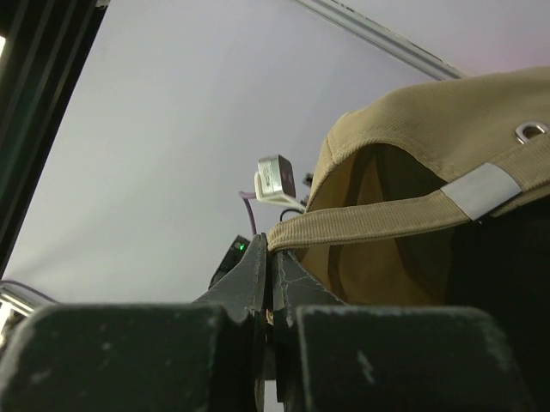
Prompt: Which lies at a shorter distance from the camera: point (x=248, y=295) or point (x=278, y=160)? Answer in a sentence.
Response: It's point (x=248, y=295).

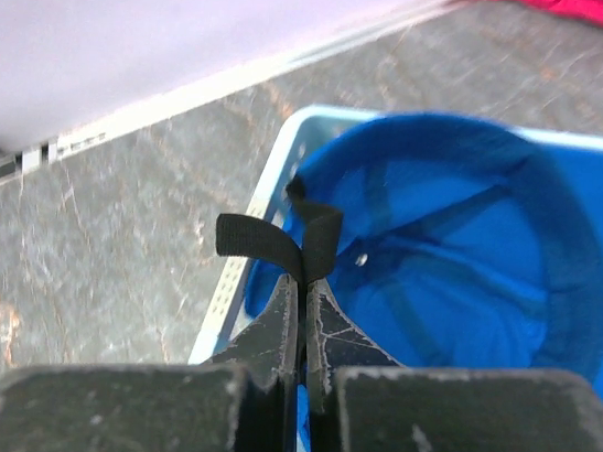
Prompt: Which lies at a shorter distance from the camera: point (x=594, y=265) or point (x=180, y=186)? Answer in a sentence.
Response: It's point (x=594, y=265).

